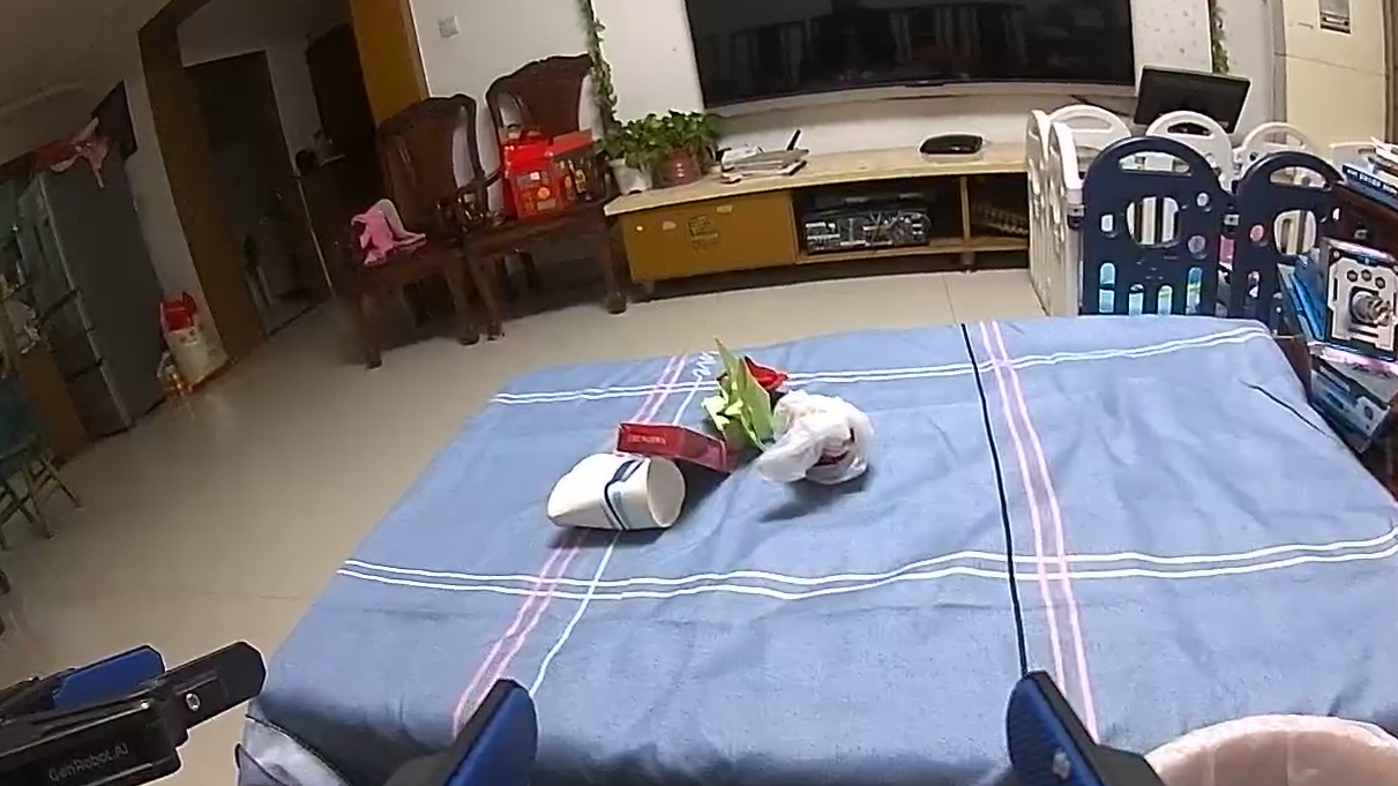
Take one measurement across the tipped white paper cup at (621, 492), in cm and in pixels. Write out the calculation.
Physical size ≈ 10.5 cm
Endpoints: (552, 488), (684, 496)
Size in the image = √((684 − 552)² + (496 − 488)²) = 132 px
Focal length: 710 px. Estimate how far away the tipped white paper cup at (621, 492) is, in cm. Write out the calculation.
Depth = focal length × physical size / size in the image = 710 × 10.5 / 132 = 56.5 cm
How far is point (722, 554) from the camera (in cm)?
49.7
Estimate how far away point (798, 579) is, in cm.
46.3
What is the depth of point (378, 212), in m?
2.61
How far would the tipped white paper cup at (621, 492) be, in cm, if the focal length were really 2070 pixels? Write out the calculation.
Depth = focal length × physical size / size in the image = 2070 × 10.5 / 132 = 164.7 cm
